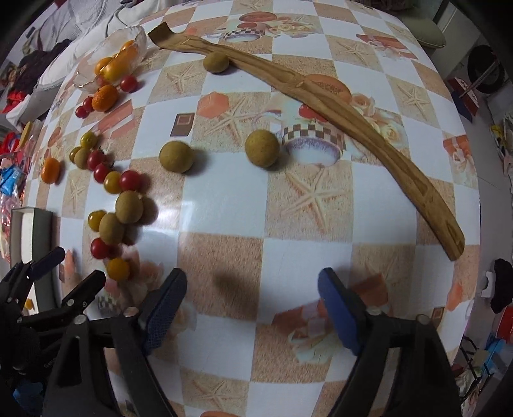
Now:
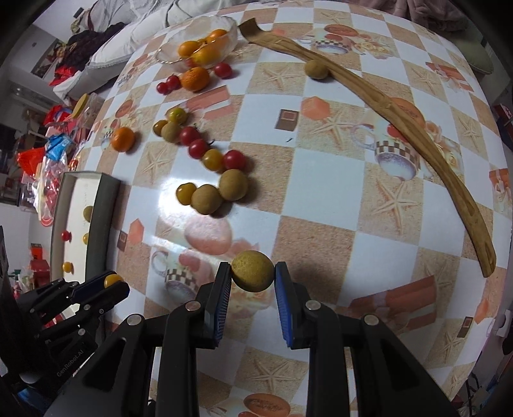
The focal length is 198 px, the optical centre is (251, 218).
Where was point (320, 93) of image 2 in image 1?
[220, 87]
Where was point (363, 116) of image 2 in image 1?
[268, 102]
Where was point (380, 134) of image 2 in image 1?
[290, 118]
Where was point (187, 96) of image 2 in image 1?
[99, 117]
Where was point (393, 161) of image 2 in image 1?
[308, 147]
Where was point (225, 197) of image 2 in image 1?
[122, 221]
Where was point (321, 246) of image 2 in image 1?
[225, 260]
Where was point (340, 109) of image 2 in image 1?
[241, 100]
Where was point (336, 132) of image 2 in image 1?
[234, 127]
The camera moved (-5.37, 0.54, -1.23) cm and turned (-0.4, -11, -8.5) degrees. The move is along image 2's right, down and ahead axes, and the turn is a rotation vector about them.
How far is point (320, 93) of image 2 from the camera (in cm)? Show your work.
Match in image 1: (220, 87)
Lens distortion: too large to triangulate
Depth by eye ≈ 16.9 cm
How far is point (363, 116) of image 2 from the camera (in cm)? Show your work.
Match in image 1: (268, 102)
Lens distortion: too large to triangulate
Depth by eye ≈ 15.5 cm
